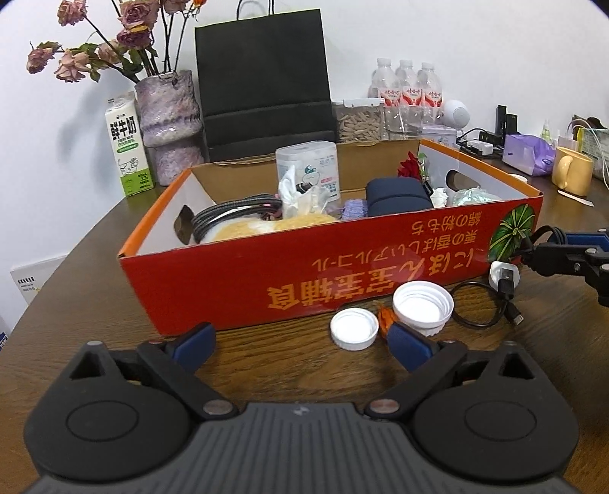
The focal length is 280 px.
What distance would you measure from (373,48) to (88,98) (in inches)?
29.16

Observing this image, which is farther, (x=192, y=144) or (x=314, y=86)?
(x=192, y=144)

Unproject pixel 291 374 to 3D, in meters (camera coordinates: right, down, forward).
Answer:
(-0.006, 0.072, 0.160)

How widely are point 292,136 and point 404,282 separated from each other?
0.440m

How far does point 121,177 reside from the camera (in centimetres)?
53.2

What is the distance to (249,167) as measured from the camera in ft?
1.172

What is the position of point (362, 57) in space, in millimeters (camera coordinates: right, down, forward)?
(147, -478, 560)

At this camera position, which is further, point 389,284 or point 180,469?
point 389,284

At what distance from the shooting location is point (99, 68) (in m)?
0.356

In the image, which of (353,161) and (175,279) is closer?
(175,279)

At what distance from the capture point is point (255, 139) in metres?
0.533

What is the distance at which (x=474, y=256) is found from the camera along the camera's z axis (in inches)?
7.62

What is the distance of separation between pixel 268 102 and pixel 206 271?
46.2cm

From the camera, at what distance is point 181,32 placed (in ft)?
1.520

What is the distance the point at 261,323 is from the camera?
0.195 m

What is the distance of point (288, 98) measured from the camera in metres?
0.501

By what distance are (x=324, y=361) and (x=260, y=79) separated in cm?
52.3

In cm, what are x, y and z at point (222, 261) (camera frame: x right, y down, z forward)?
(-4.6, 0.4, 15.8)

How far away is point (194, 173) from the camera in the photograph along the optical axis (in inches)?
13.63

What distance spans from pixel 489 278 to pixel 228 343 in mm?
207

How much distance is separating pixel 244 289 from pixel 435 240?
129mm

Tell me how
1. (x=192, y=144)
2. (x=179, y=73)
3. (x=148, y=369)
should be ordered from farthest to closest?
(x=192, y=144), (x=179, y=73), (x=148, y=369)

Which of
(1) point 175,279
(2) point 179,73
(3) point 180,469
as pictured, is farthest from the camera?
(2) point 179,73
